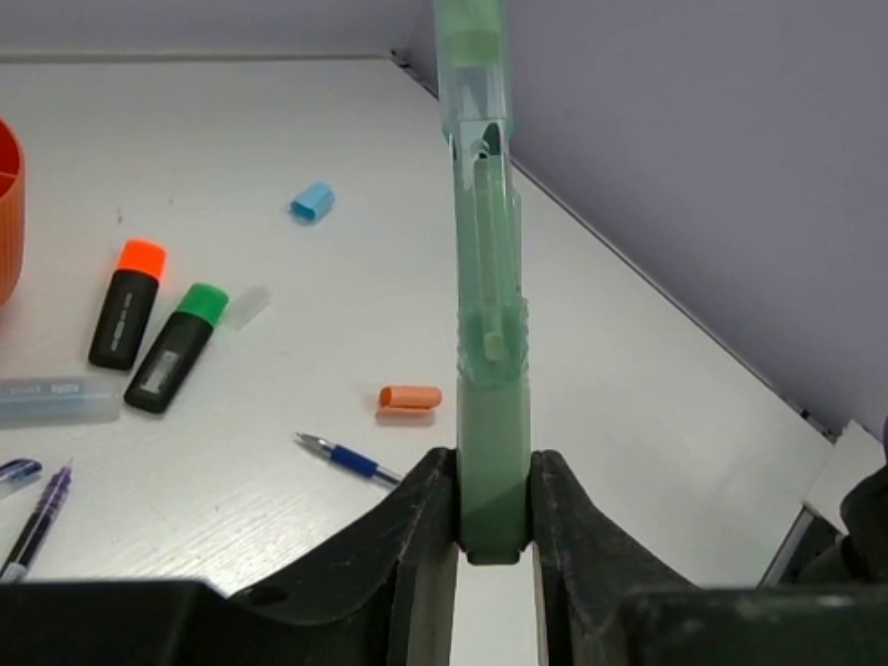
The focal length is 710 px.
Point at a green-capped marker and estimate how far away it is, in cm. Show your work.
Pixel: (186, 331)
Edge pixels: (157, 336), (196, 360)
Size in pixels = sqrt((196 - 157)^2 + (360 - 336)^2) = 46 px
Physical size: about 2.7 cm
Depth = focal length * physical size / size in pixels = 710 * 2.7 / 46 = 41.7 cm
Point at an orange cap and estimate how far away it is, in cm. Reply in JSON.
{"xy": [143, 257], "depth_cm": 46.3}
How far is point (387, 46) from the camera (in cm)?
90.7
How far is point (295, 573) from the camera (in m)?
0.081
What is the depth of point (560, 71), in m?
0.821
